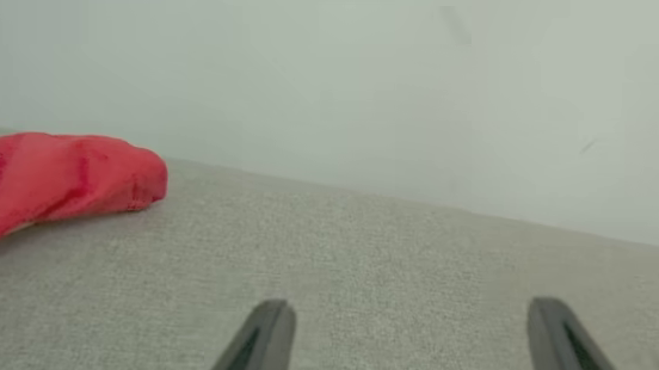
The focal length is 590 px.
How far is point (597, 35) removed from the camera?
49.8cm

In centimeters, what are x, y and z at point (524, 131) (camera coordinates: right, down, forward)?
(18.2, -4.9, 54.0)

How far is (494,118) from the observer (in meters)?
0.533

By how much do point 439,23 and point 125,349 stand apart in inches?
15.23

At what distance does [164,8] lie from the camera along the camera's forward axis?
0.486m

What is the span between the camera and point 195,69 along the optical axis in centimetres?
50.8

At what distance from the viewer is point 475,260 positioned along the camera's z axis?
0.958ft

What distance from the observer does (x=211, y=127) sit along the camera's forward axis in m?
0.532

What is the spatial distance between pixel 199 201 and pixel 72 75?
27.8cm

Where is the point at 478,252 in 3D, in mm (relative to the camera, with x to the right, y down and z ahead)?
(78, 36, 304)

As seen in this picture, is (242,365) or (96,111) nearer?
(242,365)

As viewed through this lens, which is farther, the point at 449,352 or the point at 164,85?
the point at 164,85

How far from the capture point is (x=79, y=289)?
217 mm

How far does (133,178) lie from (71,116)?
0.990 feet

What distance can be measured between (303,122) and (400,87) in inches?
3.55

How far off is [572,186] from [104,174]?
45.9 cm

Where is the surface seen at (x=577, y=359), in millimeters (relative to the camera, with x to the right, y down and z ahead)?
(36, 25, 81)

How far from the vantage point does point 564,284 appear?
0.945 feet

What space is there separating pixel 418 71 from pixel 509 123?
0.101 metres

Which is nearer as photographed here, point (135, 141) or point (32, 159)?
point (32, 159)

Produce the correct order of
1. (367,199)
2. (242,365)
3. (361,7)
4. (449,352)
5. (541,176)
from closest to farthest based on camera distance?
(242,365), (449,352), (367,199), (361,7), (541,176)

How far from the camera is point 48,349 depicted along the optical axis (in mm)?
189

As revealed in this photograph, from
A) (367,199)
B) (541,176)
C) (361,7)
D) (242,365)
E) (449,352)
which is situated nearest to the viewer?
(242,365)
